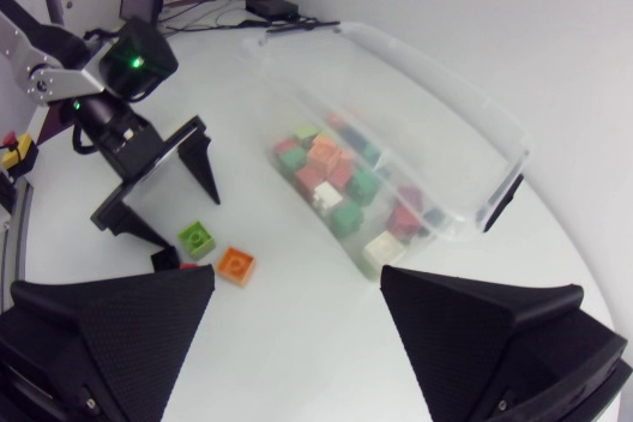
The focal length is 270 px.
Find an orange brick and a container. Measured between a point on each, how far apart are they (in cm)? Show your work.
Orange brick: pixel (236, 263), depth ~ 27.9 cm
Container: pixel (408, 126), depth ~ 32.3 cm
Offset in the image plane ~ 26.2 cm
Depth offset = 32.3 - 27.9 = 4.4 cm
Total distance = sqrt(offset in the image plane**2 + depth offset**2) = sqrt(26.2**2 + 4.4**2) = 26.6 cm
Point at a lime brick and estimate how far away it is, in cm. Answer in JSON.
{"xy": [197, 237], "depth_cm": 29.3}
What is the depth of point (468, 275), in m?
0.296
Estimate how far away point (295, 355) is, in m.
0.239
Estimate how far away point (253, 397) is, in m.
0.210
